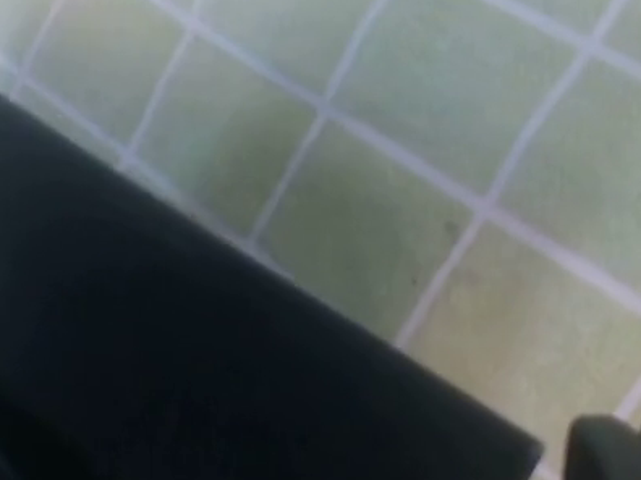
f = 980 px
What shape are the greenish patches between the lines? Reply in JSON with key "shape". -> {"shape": "square"}
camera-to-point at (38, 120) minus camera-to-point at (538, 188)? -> roughly 62 millimetres
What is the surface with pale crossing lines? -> Tiles with grout lines
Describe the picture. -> A large, dark, straight-edged object covers the lower left of a blurry view of greenish-beige tiles with pale grout lines.
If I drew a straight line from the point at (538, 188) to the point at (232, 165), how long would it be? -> roughly 86 millimetres
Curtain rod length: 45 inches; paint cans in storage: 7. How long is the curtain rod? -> 45 inches
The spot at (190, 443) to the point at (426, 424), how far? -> roughly 56 millimetres
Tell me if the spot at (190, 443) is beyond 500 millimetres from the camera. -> no
